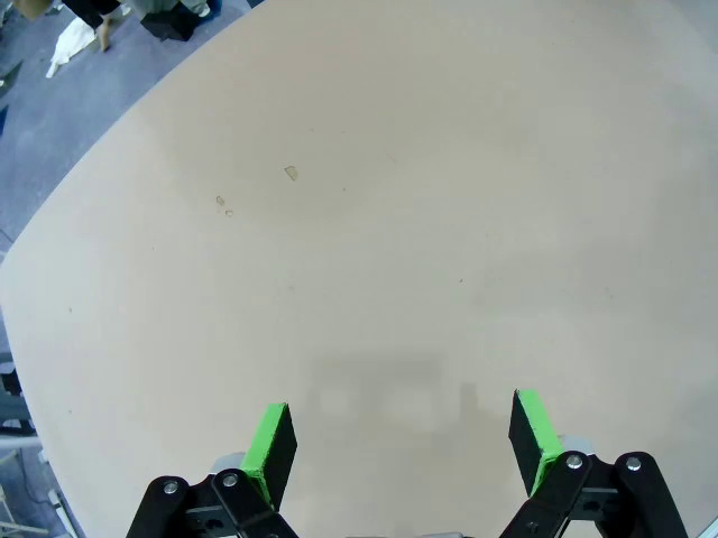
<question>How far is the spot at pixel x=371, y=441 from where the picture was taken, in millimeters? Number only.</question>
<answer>229</answer>
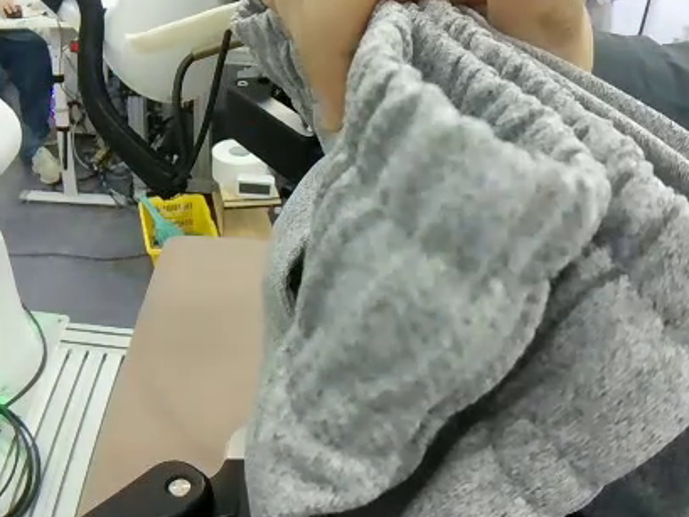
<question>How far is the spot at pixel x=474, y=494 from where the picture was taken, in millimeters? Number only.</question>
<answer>72</answer>
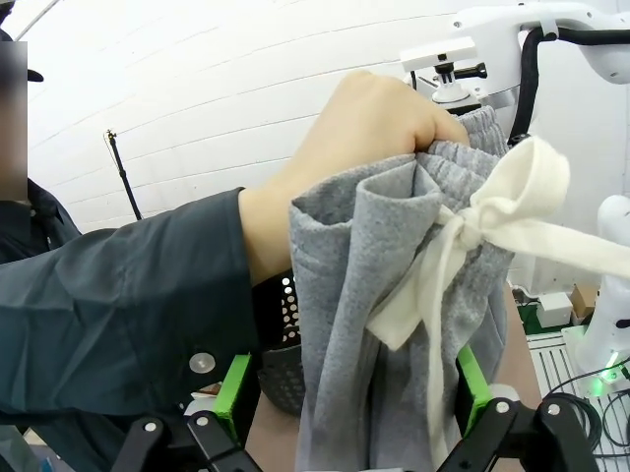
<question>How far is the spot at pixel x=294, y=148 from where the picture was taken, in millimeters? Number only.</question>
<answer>1727</answer>
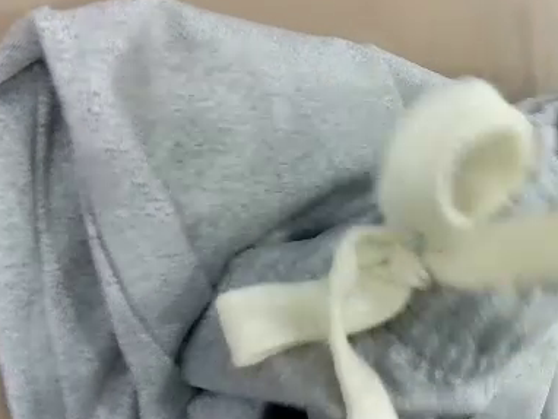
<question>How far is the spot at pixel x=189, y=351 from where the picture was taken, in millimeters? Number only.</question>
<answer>117</answer>
